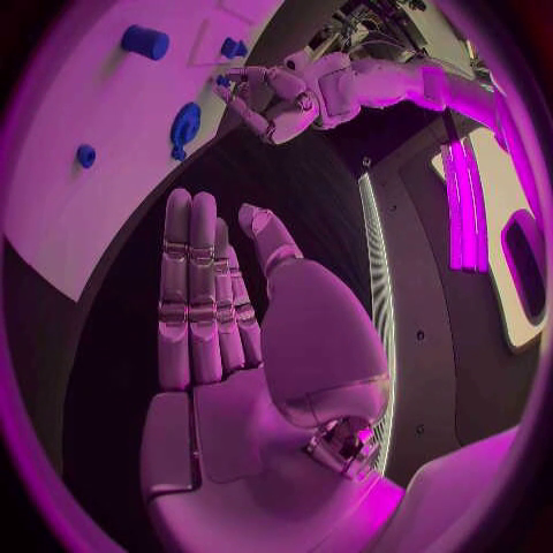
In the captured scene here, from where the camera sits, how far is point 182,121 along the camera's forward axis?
154 millimetres

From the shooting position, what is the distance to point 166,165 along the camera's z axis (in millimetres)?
195

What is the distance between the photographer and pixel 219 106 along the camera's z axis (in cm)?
23.1

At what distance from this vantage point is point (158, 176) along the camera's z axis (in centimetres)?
18.9

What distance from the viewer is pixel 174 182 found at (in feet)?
0.921
